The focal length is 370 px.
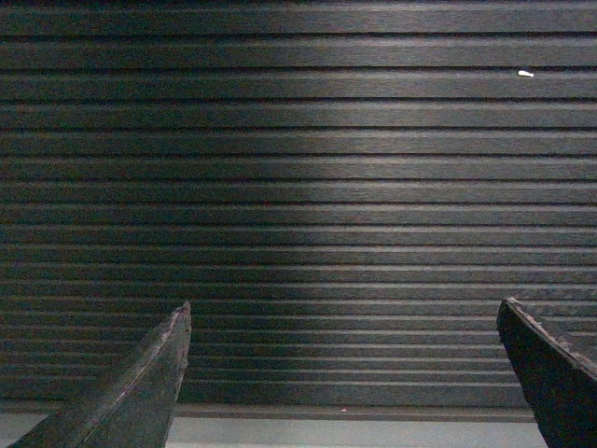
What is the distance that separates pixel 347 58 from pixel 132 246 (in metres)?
0.26

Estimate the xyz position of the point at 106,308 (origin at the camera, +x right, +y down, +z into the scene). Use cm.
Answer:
(-21.5, 8.2, 40.1)

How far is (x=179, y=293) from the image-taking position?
1.278 feet

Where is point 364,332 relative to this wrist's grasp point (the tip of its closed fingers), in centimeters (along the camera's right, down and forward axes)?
(5.4, 8.9, 31.6)

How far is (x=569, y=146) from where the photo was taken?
1.020 ft

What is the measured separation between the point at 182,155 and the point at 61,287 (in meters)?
0.21

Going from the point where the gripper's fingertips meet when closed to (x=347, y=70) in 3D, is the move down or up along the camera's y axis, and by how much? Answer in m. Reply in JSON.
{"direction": "up", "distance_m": 0.146}

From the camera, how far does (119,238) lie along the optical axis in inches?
14.13

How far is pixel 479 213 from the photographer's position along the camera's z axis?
1.123 ft

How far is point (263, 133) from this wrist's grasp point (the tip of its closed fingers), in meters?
0.24

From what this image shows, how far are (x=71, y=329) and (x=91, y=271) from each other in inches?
3.53

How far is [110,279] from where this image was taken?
38.3 centimetres

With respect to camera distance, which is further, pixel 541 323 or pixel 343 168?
pixel 343 168

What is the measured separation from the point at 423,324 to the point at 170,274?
0.27m

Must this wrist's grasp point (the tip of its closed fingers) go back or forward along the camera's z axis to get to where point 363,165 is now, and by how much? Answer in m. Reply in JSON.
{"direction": "forward", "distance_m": 0.217}

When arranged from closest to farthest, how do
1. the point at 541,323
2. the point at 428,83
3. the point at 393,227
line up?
the point at 541,323 → the point at 428,83 → the point at 393,227

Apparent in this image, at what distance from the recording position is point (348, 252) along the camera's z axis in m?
0.37

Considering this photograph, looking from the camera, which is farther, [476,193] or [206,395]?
[206,395]

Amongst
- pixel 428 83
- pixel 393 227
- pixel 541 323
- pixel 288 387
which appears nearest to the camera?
pixel 541 323

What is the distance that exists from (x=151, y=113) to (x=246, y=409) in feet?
1.21

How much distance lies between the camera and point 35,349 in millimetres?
432

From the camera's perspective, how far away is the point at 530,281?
0.38 metres

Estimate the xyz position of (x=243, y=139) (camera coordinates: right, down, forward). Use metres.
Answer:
(-0.052, -0.077, 0.310)

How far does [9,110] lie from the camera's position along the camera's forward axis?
1.000ft

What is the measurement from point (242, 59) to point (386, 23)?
0.11 metres

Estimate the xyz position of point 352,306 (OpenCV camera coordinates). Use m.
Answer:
(0.048, 0.079, 0.400)
